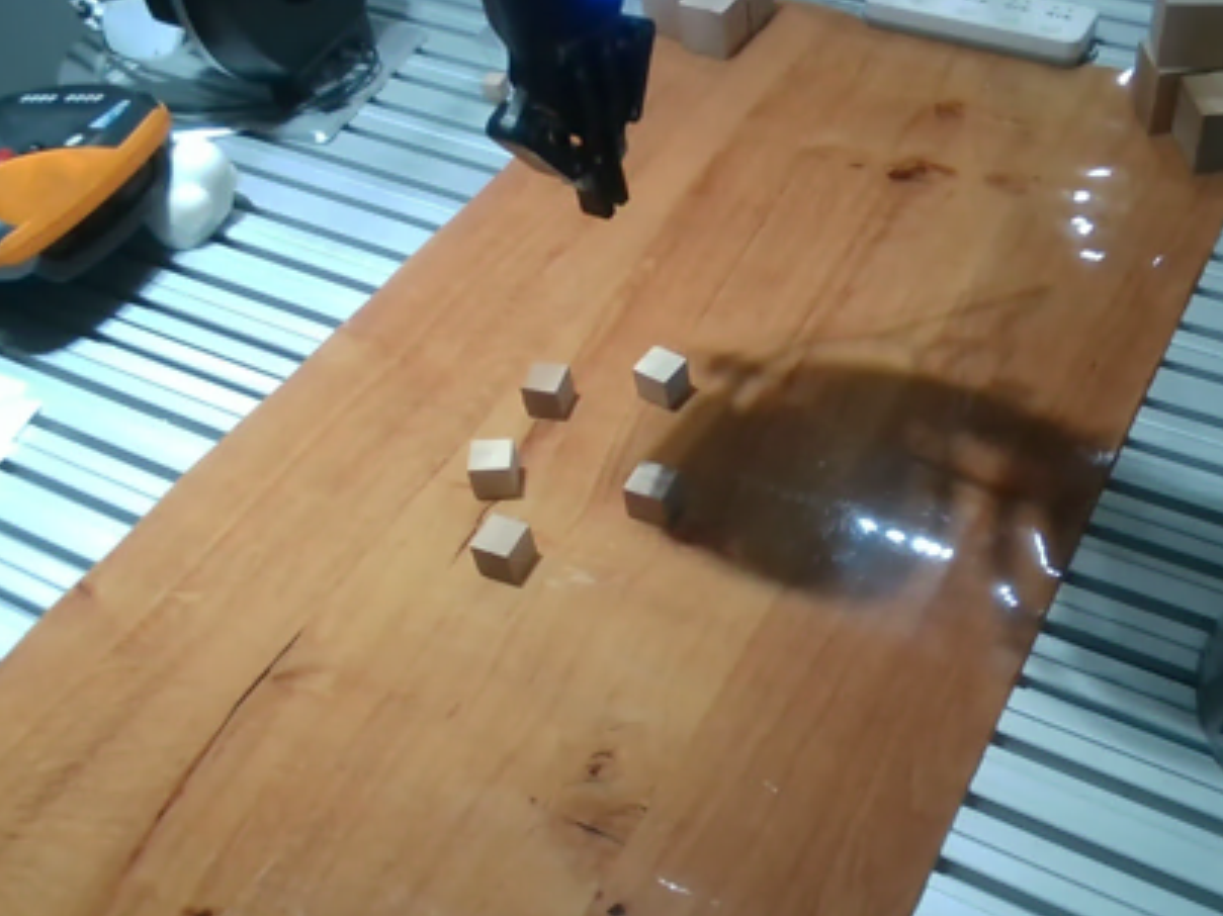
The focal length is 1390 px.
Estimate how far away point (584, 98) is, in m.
0.764
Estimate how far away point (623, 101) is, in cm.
80.8
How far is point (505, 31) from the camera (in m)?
0.725
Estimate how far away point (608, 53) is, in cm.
76.5
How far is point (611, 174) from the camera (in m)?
0.821
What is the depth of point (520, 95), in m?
0.742
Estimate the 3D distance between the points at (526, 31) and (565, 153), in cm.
7.5
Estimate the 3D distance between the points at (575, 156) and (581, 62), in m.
0.051
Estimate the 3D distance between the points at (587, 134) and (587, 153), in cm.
1.5
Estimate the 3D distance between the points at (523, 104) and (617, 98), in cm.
6.8
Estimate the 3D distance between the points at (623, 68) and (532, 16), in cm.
10.1
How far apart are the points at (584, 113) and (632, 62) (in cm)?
5.7
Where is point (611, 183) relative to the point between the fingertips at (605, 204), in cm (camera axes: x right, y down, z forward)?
0.6, -0.9, -2.0
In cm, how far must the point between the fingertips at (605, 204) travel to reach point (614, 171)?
2.7
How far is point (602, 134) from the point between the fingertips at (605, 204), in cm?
5.0
